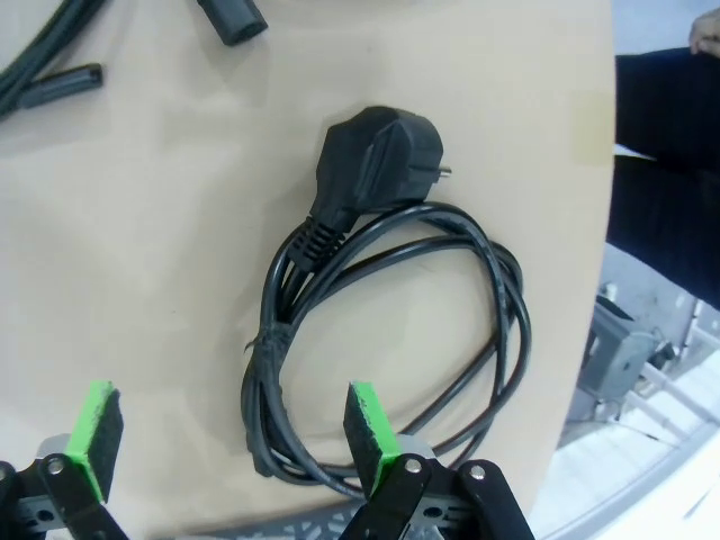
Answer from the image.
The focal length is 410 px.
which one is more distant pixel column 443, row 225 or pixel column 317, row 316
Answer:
Pixel column 317, row 316
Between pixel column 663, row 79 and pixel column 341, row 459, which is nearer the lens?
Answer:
Pixel column 341, row 459
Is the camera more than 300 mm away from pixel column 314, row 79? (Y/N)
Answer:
N
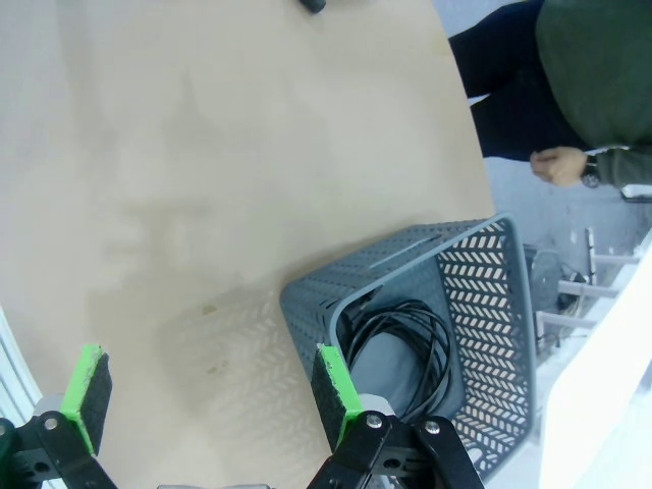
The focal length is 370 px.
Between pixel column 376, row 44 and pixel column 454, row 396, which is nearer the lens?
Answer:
Pixel column 376, row 44
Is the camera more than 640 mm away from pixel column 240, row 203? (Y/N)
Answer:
N
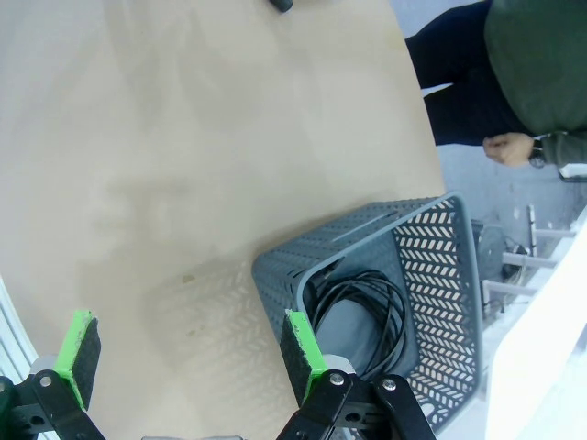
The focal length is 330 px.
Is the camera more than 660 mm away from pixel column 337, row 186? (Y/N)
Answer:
N
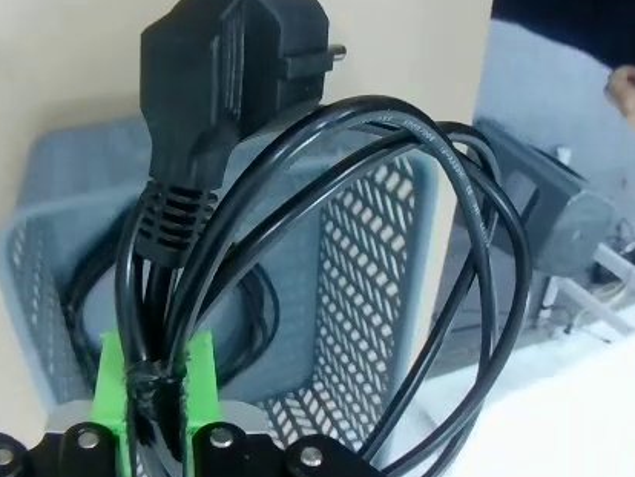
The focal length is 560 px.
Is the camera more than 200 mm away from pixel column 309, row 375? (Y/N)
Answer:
Y
